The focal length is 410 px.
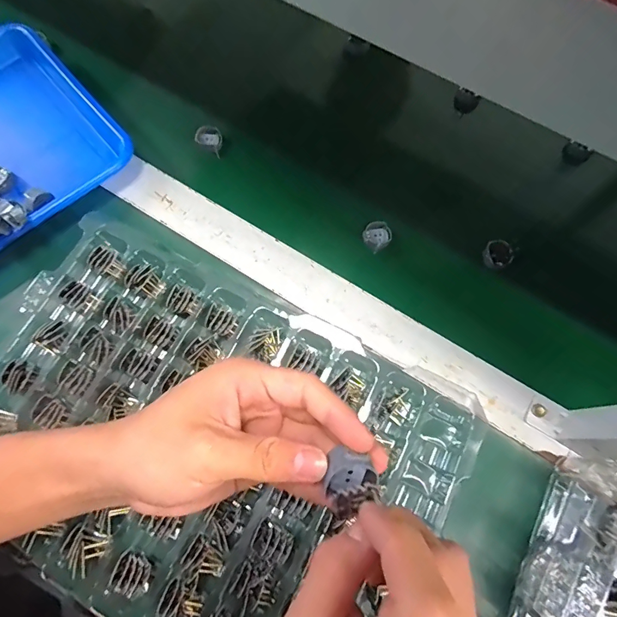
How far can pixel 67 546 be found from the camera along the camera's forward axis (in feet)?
1.02

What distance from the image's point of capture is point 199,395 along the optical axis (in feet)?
0.67

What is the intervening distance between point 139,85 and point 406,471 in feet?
1.79

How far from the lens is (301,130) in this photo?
546 millimetres

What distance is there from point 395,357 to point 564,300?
55.0 centimetres

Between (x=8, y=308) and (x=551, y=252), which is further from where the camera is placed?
(x=551, y=252)

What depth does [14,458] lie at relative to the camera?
0.723ft

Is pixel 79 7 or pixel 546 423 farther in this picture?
pixel 79 7

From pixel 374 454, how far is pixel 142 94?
0.53m

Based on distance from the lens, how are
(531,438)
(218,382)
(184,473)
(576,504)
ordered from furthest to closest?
(531,438) > (576,504) > (218,382) > (184,473)

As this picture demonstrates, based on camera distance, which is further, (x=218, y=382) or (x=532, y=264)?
(x=532, y=264)

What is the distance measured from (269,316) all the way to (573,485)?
280mm

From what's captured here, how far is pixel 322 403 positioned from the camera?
0.20 meters

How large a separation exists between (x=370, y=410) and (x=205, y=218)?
254 millimetres

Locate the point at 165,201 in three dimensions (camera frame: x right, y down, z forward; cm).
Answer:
(-15.2, -11.3, 43.4)

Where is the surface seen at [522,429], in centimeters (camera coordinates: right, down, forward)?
(19.2, 10.8, 36.5)

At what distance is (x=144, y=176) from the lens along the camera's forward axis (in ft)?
1.46

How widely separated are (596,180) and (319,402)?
0.77 m

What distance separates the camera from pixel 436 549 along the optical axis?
153mm

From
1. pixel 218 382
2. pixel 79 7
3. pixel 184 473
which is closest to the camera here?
pixel 184 473

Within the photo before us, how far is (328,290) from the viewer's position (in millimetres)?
403

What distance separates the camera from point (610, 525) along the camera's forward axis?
0.28 m

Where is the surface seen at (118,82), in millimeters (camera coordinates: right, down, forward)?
(-241, -286, 516)
